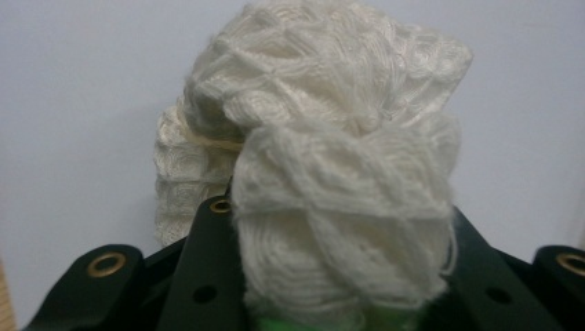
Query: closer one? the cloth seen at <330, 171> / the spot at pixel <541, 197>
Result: the cloth seen at <330, 171>
